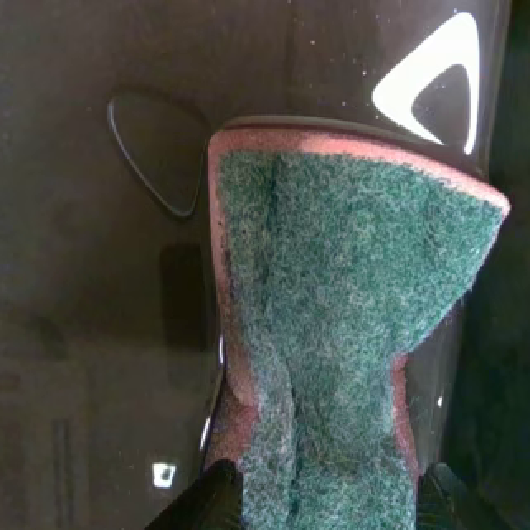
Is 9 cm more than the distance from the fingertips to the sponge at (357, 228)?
yes
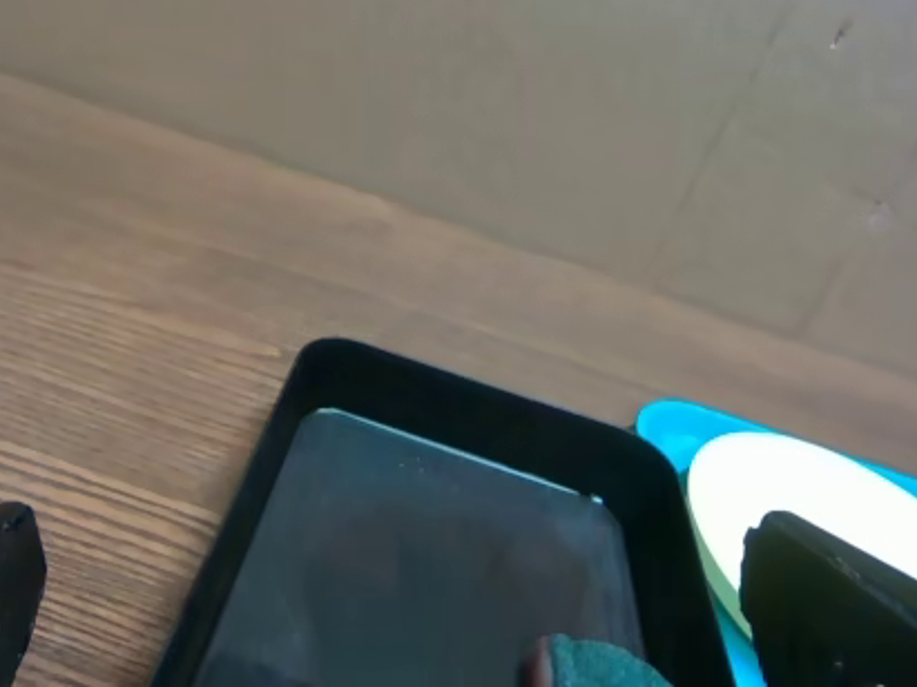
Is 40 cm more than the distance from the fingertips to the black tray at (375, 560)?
yes
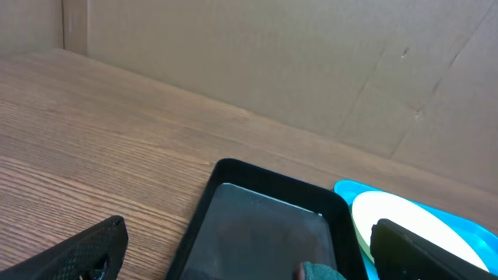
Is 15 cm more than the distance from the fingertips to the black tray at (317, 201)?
no
